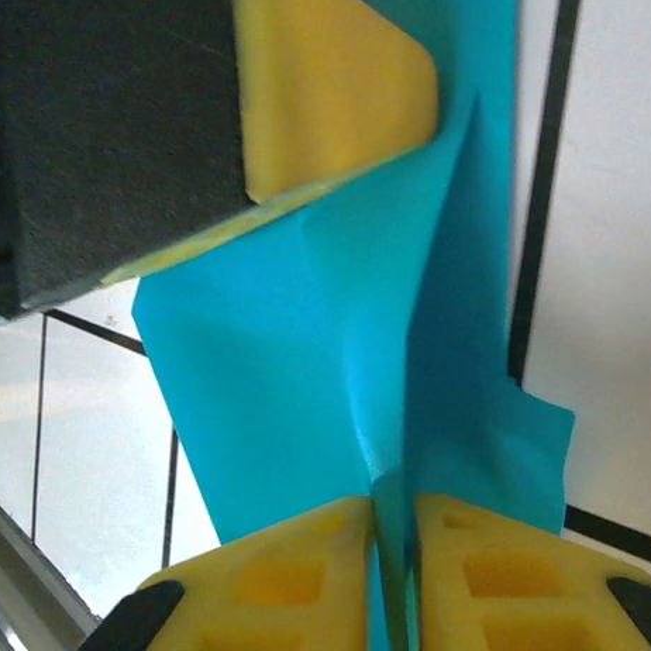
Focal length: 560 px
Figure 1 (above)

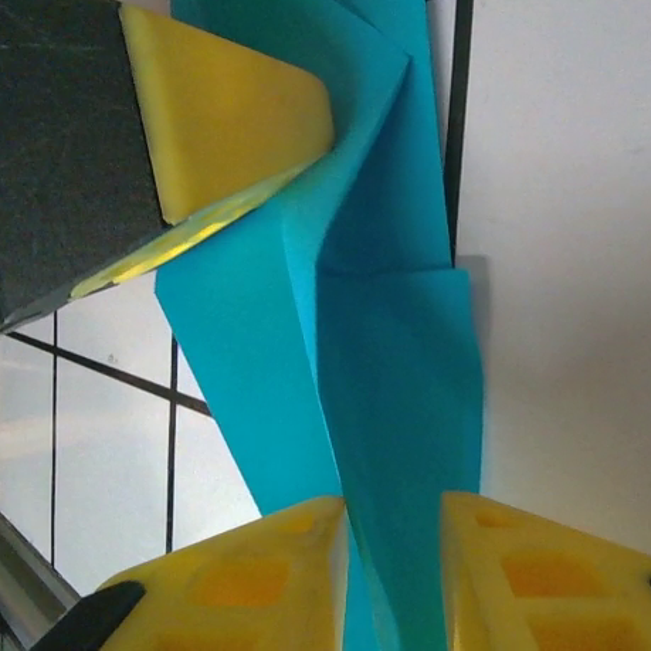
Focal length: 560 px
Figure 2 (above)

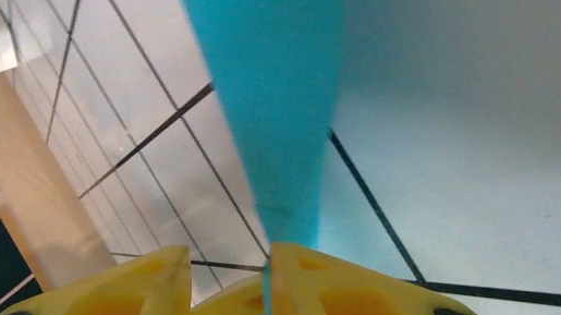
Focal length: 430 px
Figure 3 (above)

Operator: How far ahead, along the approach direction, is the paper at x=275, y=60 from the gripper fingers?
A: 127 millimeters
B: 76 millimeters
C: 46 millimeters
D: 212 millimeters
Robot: B
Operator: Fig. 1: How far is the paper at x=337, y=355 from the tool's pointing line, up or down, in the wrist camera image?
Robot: up by 13 millimeters
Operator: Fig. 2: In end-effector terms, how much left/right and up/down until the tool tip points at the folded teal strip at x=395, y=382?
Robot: right by 1 millimeter; up by 10 millimeters
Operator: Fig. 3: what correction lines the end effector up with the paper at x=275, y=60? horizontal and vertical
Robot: right by 17 millimeters; up by 19 millimeters
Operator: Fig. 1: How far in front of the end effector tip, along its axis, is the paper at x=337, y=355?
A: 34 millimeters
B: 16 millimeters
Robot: A
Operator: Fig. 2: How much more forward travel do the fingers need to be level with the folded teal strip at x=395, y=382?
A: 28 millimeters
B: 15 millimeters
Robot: A
